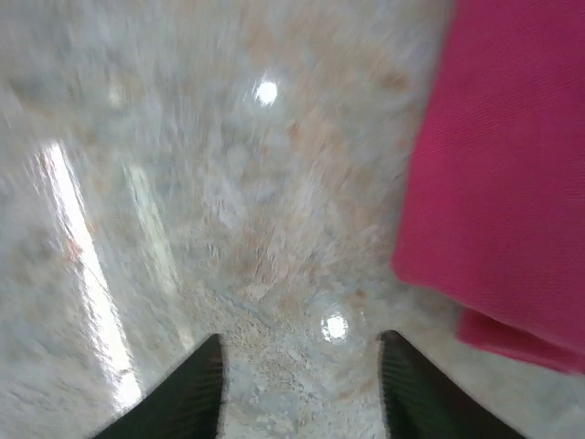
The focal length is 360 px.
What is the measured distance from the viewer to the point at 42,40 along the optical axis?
0.587 ft

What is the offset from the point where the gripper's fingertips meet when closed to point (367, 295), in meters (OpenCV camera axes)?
(0.036, 0.005, 0.098)

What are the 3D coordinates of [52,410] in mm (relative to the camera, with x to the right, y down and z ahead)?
(-121, 94, 177)

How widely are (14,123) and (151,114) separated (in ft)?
0.219

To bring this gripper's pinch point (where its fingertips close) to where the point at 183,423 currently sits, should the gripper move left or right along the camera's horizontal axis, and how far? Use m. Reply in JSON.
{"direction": "left", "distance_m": 0.022}

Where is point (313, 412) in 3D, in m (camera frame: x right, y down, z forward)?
(0.009, 0.102, 0.189)

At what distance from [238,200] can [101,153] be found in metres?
0.073

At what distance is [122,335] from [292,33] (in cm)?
18.0

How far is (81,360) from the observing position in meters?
0.179

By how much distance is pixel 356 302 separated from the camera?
0.192m

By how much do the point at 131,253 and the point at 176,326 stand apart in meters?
0.044

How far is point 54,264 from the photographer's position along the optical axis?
17.8 cm

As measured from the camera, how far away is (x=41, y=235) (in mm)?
178

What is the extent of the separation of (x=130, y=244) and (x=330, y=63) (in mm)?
141

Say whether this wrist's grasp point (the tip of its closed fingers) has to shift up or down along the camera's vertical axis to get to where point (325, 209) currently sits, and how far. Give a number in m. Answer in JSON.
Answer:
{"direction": "up", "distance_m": 0.040}

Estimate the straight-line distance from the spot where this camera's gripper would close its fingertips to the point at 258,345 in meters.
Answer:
0.099

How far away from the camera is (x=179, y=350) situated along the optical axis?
183 millimetres

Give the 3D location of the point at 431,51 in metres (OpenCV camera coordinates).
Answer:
(0.075, -0.094, 0.198)

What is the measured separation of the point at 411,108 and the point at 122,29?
158 millimetres

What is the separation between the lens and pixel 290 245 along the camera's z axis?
0.189 metres

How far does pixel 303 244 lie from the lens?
0.190m

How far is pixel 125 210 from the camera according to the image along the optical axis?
0.596 ft
